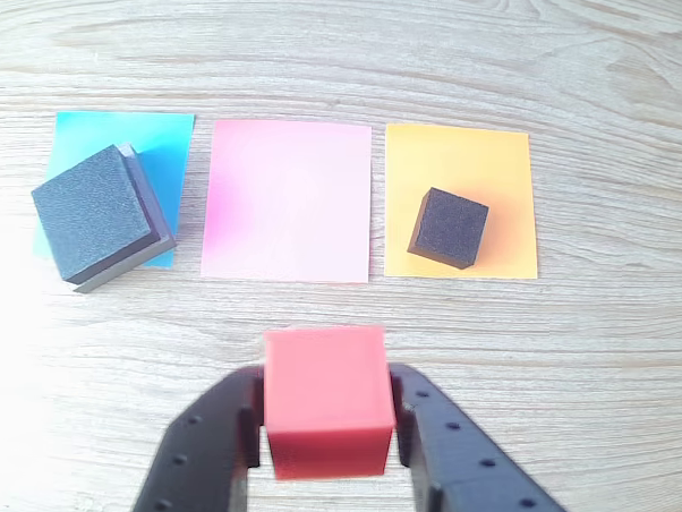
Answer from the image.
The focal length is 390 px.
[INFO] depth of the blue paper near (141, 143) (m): 0.34
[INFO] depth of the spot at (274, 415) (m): 0.11
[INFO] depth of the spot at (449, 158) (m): 0.36
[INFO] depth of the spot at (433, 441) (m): 0.09
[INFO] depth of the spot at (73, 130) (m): 0.34
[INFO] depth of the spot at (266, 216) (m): 0.35
